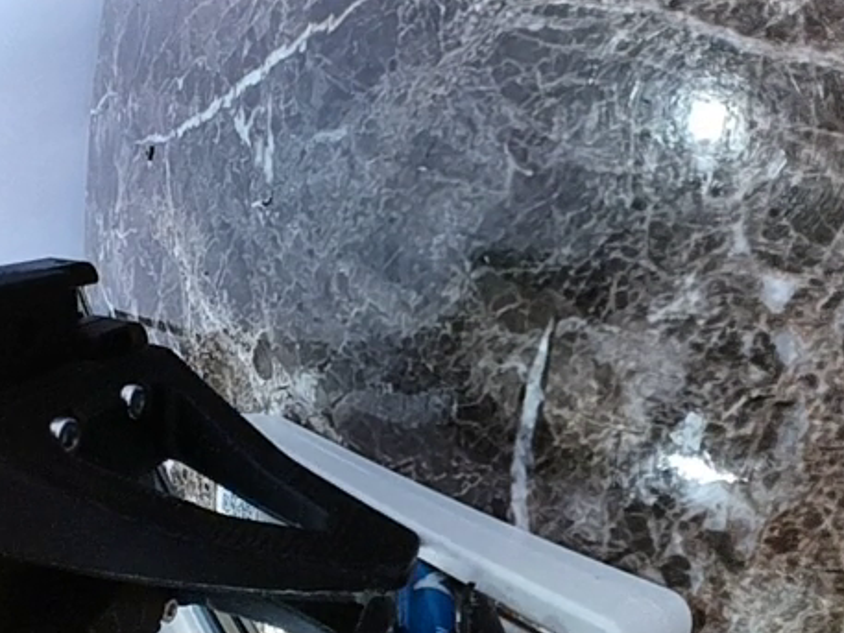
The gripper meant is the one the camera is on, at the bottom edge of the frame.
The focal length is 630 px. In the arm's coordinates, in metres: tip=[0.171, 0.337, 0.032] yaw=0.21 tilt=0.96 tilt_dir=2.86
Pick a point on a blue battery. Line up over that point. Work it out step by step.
Blue battery: at (425, 602)
Spot straight below the gripper: (428, 621)
Offset right in the picture ≈ 0.000 m
Offset up in the picture ≈ 0.003 m
Picture right, in the arm's axes = (cos(yaw), sin(yaw)) = (cos(0.21), sin(0.21)) = (0.978, 0.208)
Picture up, in the arm's axes = (-sin(yaw), cos(yaw)) = (-0.208, 0.978)
Move = offset right × picture right + offset up × picture up = 0.000 × (0.978, 0.208) + 0.003 × (-0.208, 0.978) = (-0.001, 0.003) m
Goal = tip + move = (0.171, 0.337) + (-0.001, 0.003) = (0.170, 0.340) m
Distance to move = √((-0.001)² + 0.003²) = 0.003 m
Already lined up (within 0.02 m)? 0.003 < 0.02, so yes
